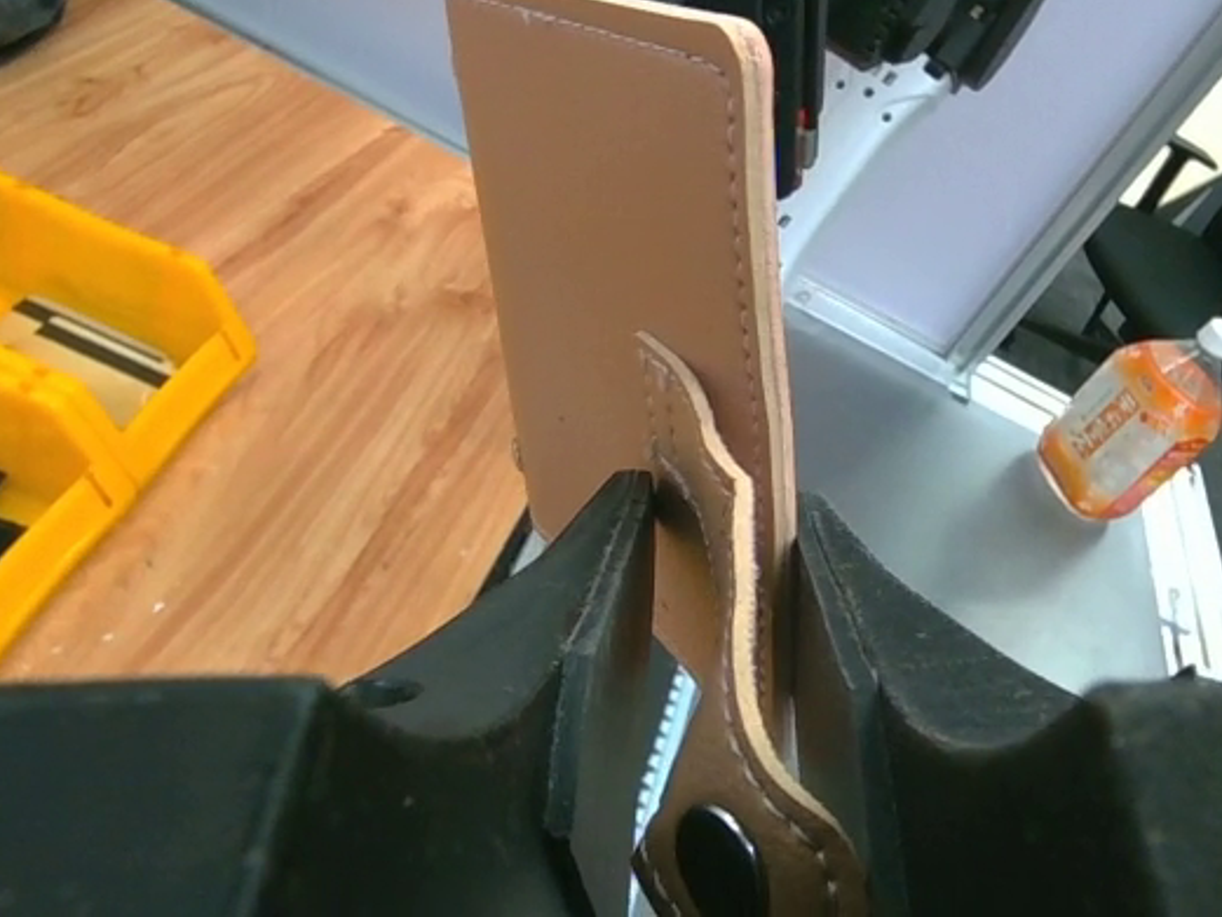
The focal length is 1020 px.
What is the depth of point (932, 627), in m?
0.089
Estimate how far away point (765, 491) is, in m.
0.121
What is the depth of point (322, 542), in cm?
57.3
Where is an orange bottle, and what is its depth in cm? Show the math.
Pixel: (1138, 425)
Opposite edges: (1101, 366), (1194, 459)
Span in pixels = √((1194 - 1101)² + (459 - 366)²) = 132 px
Real span ≈ 10.5 cm
Depth = focal length · real span / span in pixels = 1020 · 10.5 / 132 = 81.1 cm
